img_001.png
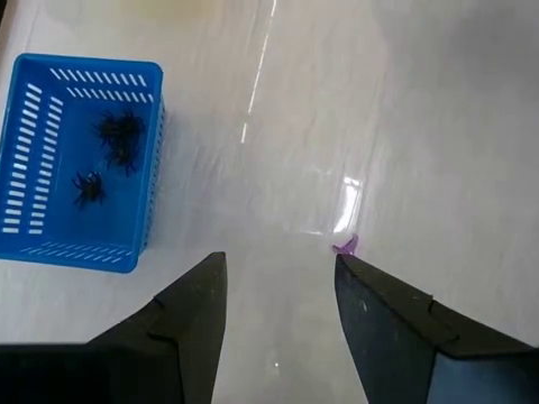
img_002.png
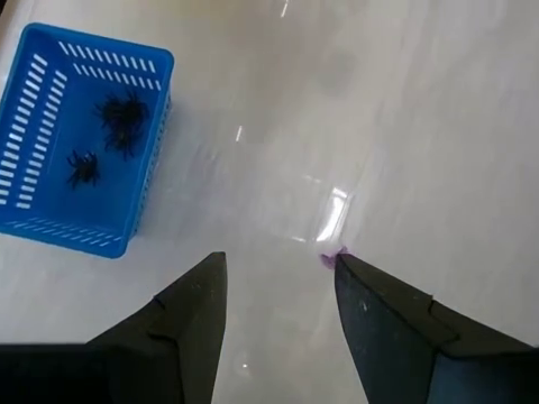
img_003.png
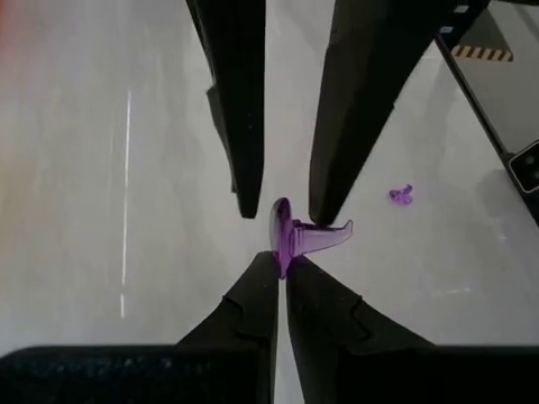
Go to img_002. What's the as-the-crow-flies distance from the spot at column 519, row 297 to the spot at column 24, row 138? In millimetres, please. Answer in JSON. {"value_mm": 420}
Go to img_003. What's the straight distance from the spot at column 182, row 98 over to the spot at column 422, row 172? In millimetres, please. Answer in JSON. {"value_mm": 270}
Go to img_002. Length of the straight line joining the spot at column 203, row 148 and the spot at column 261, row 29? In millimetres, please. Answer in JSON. {"value_mm": 119}
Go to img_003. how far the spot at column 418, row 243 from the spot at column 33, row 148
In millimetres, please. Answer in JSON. {"value_mm": 373}
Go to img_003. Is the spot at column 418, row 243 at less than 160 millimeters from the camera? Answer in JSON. {"value": false}
